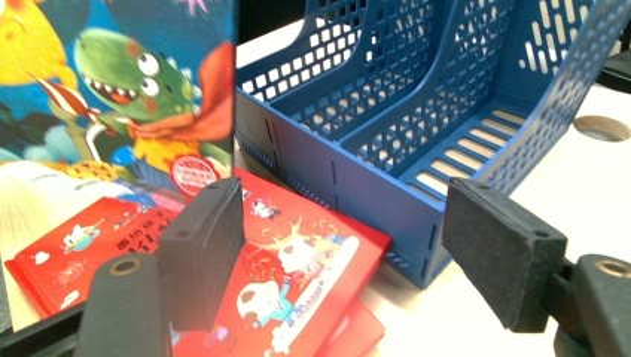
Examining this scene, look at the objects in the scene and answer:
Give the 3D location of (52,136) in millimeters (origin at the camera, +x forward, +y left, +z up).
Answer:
(226, 184, 29)

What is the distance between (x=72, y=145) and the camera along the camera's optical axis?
0.749 feet

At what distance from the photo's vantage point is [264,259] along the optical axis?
0.224 meters

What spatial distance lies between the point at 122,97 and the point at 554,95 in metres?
0.291

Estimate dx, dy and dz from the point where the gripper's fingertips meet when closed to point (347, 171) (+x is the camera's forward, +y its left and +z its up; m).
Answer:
(0.112, -0.014, 0.011)

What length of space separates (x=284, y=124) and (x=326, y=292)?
5.16 inches

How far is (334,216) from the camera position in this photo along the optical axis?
244 mm

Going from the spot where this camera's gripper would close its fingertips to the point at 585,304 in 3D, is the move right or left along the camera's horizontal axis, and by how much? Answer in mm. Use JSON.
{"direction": "right", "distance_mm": 39}

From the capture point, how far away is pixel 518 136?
21.1 cm

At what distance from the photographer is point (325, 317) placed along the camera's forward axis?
0.189 metres

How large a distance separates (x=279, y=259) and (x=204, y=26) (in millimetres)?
151

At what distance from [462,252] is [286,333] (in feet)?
0.428

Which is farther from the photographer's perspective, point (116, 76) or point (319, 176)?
point (319, 176)

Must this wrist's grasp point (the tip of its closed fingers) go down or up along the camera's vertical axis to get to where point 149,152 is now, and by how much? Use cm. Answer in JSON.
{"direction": "up", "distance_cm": 2.4}

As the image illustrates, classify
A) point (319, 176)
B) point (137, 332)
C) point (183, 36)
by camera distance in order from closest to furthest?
point (137, 332) < point (183, 36) < point (319, 176)

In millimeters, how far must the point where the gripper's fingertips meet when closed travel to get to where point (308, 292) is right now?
111

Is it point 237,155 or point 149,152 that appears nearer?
point 149,152

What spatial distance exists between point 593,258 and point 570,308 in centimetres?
1.1

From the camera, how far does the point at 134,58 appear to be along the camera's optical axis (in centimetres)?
19.4

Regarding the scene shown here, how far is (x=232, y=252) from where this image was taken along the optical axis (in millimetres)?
90

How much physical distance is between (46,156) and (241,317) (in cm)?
18.6

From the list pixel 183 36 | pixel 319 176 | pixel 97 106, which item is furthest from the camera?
pixel 319 176

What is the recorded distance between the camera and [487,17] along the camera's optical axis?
0.280 meters

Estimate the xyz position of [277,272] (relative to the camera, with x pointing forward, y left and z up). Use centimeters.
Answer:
(21.5, 2.5, -6.3)

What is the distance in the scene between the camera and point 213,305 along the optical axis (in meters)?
0.076

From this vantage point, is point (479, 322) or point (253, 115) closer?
point (479, 322)

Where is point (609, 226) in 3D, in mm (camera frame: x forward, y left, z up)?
(254, -233, -39)
